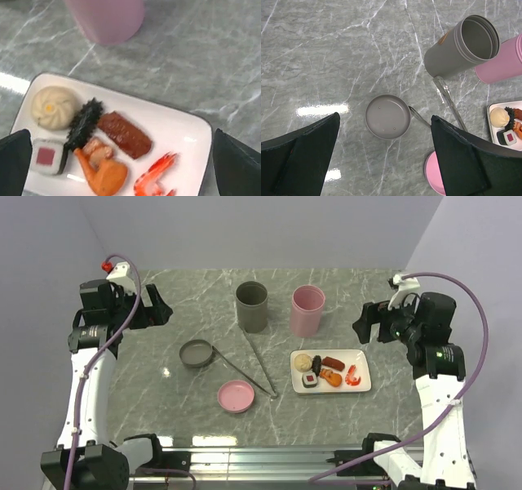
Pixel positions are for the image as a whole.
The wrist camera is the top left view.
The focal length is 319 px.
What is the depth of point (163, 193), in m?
0.395
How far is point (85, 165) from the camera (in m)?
0.396
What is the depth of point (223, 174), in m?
0.131
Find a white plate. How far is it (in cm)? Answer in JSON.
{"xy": [191, 140], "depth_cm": 40.1}
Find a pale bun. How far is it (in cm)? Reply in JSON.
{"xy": [55, 107], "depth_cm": 40.1}
